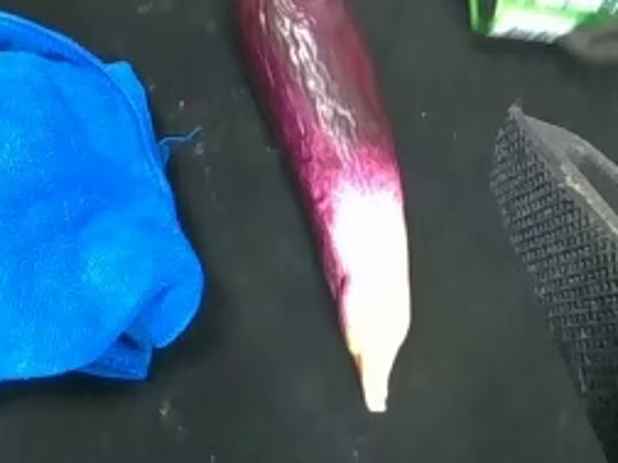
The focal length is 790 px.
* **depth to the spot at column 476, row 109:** 34.8 cm
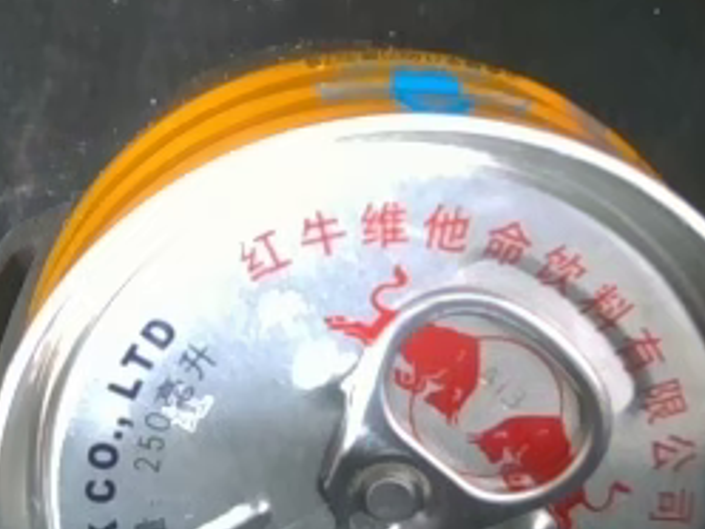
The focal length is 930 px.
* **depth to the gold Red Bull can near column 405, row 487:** 7.5 cm
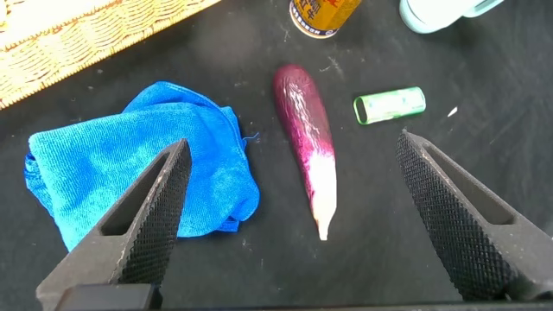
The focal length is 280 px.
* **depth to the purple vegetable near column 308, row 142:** 25.8 cm
